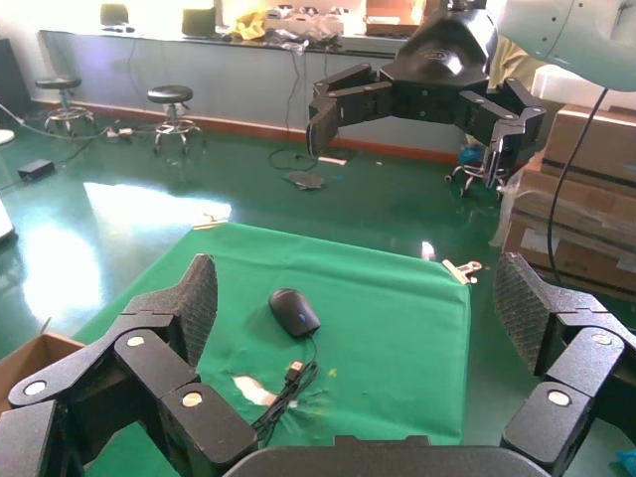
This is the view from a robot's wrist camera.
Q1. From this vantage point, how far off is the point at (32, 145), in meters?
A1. Approximately 2.944 m

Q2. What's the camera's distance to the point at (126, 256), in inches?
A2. Approximately 77.5 in

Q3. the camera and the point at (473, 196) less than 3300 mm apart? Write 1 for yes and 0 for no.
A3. 1

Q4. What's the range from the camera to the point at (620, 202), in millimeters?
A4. Approximately 1524 mm

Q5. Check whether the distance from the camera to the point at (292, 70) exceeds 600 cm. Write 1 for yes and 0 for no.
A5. 0

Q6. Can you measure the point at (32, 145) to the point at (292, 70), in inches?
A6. Approximately 71.7 in

